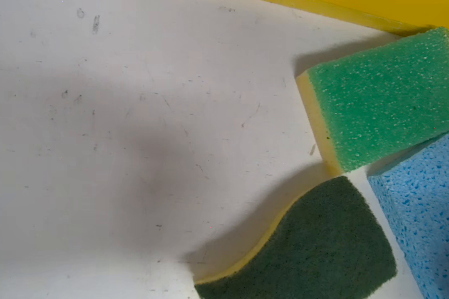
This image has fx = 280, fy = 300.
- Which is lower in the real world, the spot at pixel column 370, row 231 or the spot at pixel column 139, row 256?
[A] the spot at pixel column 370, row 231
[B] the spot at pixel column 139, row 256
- [B]
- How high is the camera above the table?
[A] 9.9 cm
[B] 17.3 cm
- [B]
